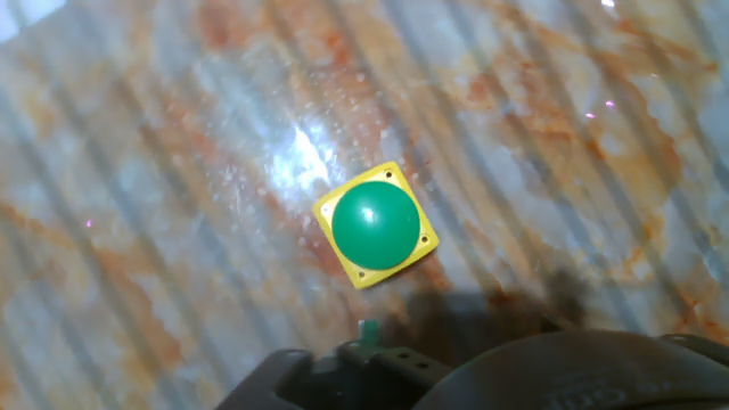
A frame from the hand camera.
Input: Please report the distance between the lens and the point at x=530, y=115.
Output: about 44.3 centimetres
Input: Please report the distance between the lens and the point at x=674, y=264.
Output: about 45.0 centimetres
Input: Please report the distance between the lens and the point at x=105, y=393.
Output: about 42.1 centimetres
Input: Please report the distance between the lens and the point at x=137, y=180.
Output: about 42.7 centimetres
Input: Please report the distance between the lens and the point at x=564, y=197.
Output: about 44.5 centimetres
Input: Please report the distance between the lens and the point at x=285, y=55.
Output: about 43.4 centimetres
